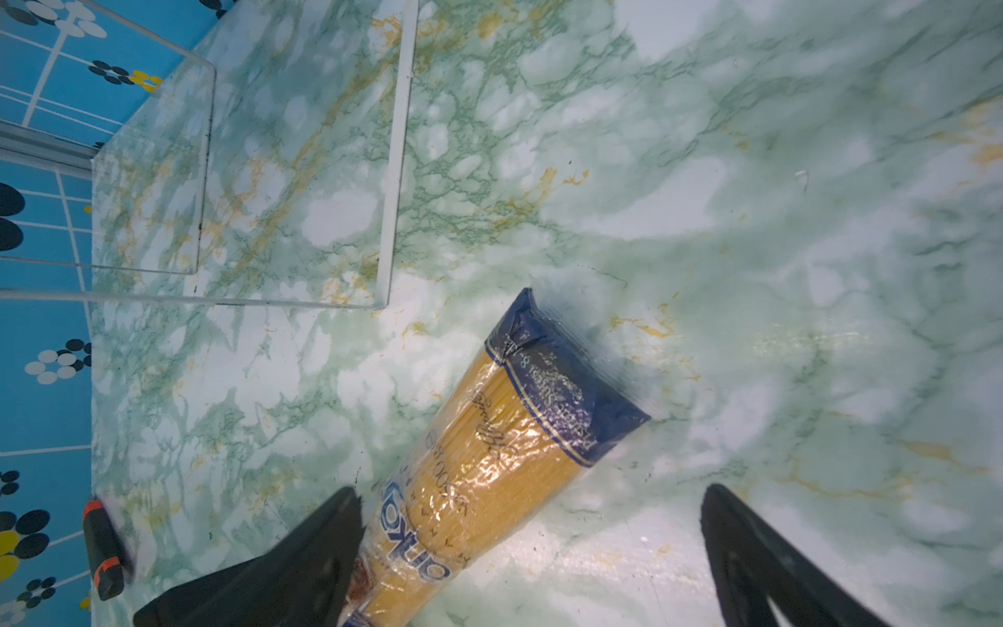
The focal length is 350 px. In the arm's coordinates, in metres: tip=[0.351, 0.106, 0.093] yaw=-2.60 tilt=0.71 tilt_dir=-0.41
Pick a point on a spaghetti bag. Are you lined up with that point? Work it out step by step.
Spaghetti bag: pixel (531, 419)
Going straight down, the gripper lands at: (576, 455)
Error right in the picture ~ -0.017 m
Error up in the picture ~ 0.012 m
Picture right, in the arm's axes = (cos(yaw), sin(yaw)) = (cos(-2.60), sin(-2.60)) = (-0.857, -0.516)
Picture up, in the arm's axes = (-sin(yaw), cos(yaw)) = (0.516, -0.857)
Move = error right * picture right + error up * picture up = -0.017 * (-0.857, -0.516) + 0.012 * (0.516, -0.857) = (0.021, -0.002) m
New position = tip + move = (0.351, 0.106) + (0.021, -0.002) = (0.372, 0.104) m
Distance to move = sqrt(0.021**2 + (-0.002)**2) = 0.021 m
Lined up (within 0.02 m)? 0.021 >= 0.02, so no
